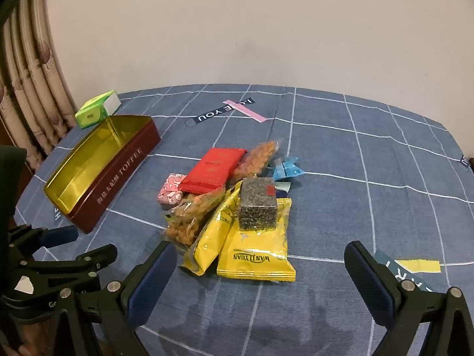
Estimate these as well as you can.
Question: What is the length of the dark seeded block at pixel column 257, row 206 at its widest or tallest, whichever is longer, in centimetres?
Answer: 6

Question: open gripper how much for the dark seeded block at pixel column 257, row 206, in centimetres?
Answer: 4

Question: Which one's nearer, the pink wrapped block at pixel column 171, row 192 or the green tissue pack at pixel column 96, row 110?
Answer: pink wrapped block

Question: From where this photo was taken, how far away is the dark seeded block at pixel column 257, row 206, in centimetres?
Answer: 18

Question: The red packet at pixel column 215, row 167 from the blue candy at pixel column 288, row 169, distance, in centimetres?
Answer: 10

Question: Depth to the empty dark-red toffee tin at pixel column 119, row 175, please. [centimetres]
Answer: 27

